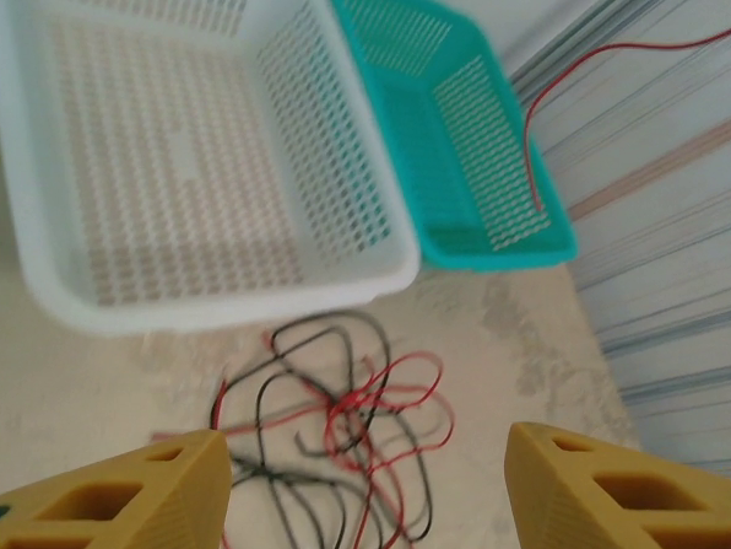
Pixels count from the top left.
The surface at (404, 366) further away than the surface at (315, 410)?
Yes.
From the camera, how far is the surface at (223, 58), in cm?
Roughly 47.7 cm.
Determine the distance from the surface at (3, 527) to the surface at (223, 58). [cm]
Roughly 49.6 cm.
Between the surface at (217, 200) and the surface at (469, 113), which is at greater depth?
The surface at (469, 113).
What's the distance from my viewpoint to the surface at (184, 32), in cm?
Roughly 45.6 cm.
